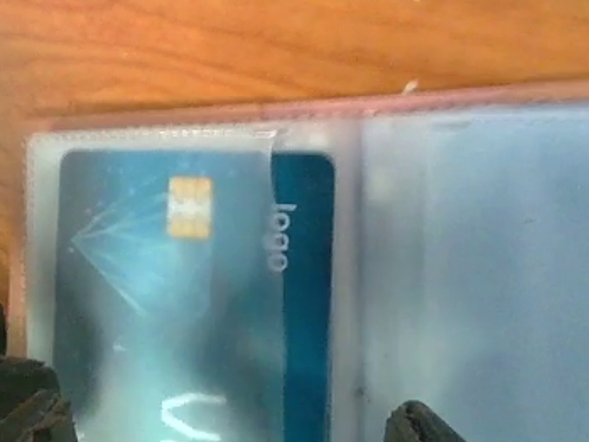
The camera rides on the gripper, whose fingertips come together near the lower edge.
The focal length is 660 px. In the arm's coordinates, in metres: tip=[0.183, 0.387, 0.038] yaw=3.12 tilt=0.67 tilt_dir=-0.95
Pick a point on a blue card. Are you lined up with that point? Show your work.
Blue card: pixel (194, 275)
Going straight down, the gripper lands at: (285, 395)
Error right in the picture ≈ -0.016 m
Error up in the picture ≈ 0.021 m
Picture right, in the arm's axes = (cos(yaw), sin(yaw)) = (cos(3.12), sin(3.12)) = (-1.000, 0.022)
Picture up, in the arm's axes = (-sin(yaw), cos(yaw)) = (-0.022, -1.000)
Move = error right * picture right + error up * picture up = -0.016 * (-1.000, 0.022) + 0.021 * (-0.022, -1.000) = (0.016, -0.021) m
Target = tip + move = (0.183, 0.387) + (0.016, -0.021) = (0.199, 0.366) m
Length of the move = sqrt(0.016^2 + (-0.021)^2) = 0.026 m
Lined up (within 0.02 m)? 0.026 >= 0.02, so no
